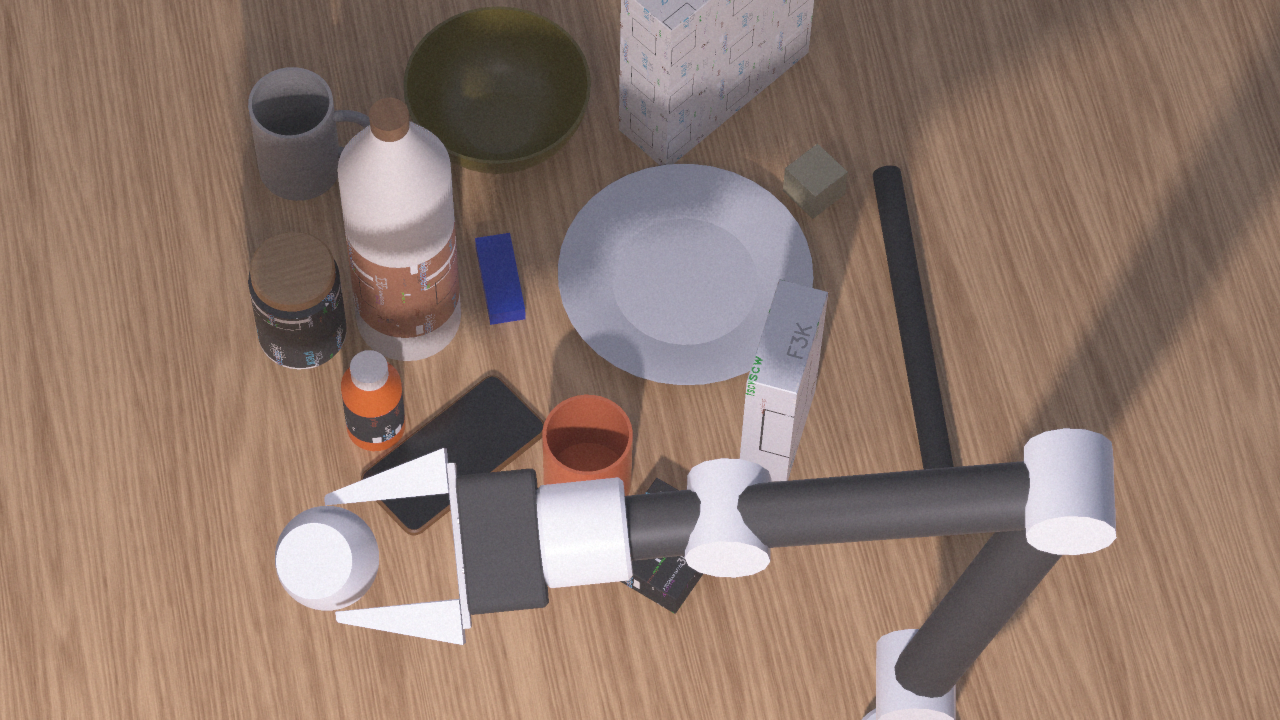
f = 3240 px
- What is the distance between the camera and the jar at pixel (297,300)?
A: 2.60 m B: 4.41 m
- A
- What is the distance between the camera and the mug at pixel (297,132)?
A: 2.81 m B: 1.50 m C: 0.80 m D: 0.42 m
- A
- What is the distance between the camera and the phone at pixel (470,441)?
A: 2.66 m B: 1.78 m C: 3.98 m D: 1.19 m
- A
- What is the distance between the camera and the surface at (276,95)?
A: 5.68 m B: 2.75 m
- B
- What is the distance between the camera and the surface at (125,466)?
A: 1.67 m B: 2.66 m
- B
- What is the distance between the camera and the bowl at pixel (498,88)?
A: 2.83 m B: 4.34 m
- A
- How far away from the viewer does the surface at (419,317) sit?
A: 1.57 m B: 4.45 m C: 0.94 m D: 2.65 m
- D
- Estimate depth: the surface at (715,43).
A: 2.69 m B: 1.62 m
- A
